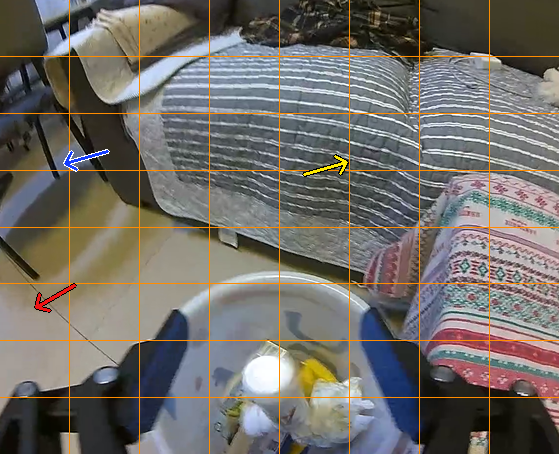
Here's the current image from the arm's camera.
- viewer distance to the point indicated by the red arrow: 61.3 cm
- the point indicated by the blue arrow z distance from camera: 116.5 cm
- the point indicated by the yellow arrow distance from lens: 40.0 cm
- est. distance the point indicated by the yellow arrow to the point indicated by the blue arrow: 136.9 cm
